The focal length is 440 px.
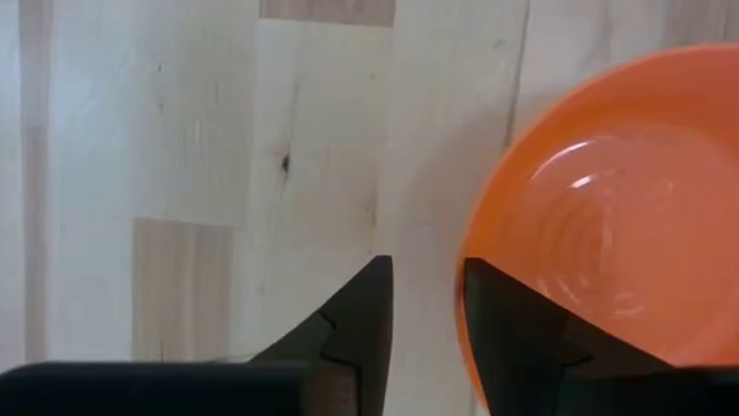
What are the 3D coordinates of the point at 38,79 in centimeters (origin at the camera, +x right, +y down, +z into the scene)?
(-12.0, -4.7, 16.2)

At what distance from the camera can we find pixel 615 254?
13.4cm

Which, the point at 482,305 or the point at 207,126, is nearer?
the point at 482,305

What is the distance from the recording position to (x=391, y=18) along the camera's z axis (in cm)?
14.5

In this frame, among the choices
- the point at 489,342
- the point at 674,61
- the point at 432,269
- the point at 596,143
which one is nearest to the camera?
the point at 489,342

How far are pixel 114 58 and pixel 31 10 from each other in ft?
0.11

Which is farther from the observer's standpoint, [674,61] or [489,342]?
[674,61]

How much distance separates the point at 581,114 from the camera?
0.405ft

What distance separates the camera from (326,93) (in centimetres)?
15.1

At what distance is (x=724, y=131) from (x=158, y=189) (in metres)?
0.18

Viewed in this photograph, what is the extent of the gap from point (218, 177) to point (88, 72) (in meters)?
0.06

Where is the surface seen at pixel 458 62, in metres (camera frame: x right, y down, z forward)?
(0.030, -0.048, 0.145)

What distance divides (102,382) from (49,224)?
165mm

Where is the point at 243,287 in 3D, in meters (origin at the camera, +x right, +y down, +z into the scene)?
(-0.046, 0.029, 0.164)

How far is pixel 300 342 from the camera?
0.215ft

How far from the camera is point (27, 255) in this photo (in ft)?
0.57

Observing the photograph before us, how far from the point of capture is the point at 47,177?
0.17 m

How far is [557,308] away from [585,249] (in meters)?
0.07

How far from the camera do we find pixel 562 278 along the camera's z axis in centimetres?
13.6

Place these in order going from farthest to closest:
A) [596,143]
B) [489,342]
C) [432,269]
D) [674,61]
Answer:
1. [432,269]
2. [596,143]
3. [674,61]
4. [489,342]

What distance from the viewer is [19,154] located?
0.548ft

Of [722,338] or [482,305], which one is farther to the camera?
[722,338]

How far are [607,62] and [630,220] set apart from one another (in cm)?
5.2
